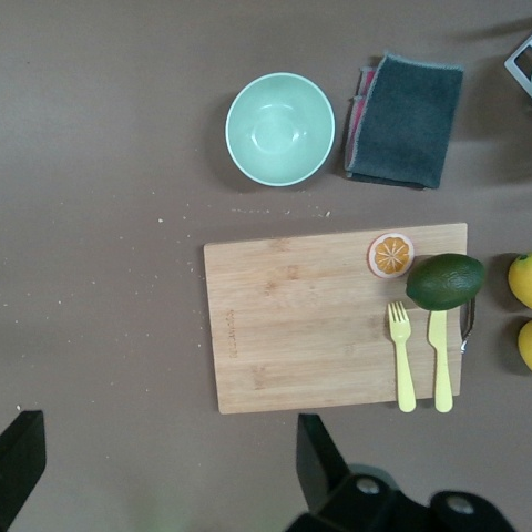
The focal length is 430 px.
Prompt: Side of the cutting board located at 334,315 with respect to the end effector: left or right?
Response: right

Prompt: Would the gripper still be short of the cutting board located at 334,315 after advancing 200 mm in the direction it points?
Response: yep

